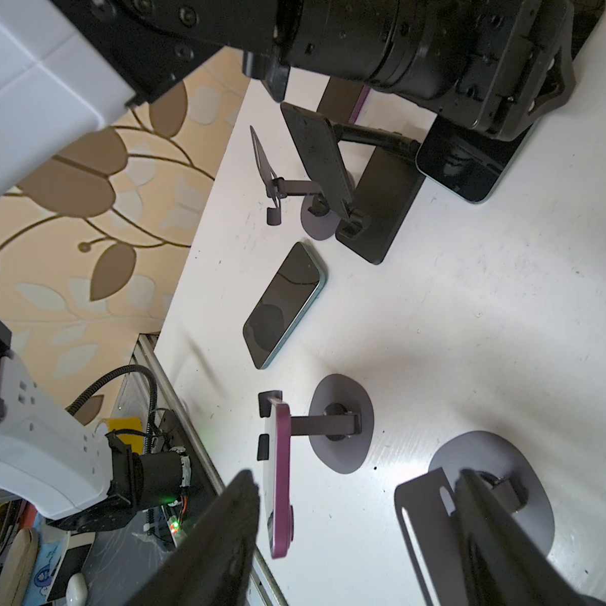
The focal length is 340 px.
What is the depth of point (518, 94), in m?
0.203
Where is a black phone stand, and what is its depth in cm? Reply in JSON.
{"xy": [375, 210], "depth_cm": 33.8}
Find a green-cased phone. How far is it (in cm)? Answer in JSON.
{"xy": [285, 305], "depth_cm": 40.3}
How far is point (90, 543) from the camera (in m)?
0.642
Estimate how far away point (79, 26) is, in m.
0.135
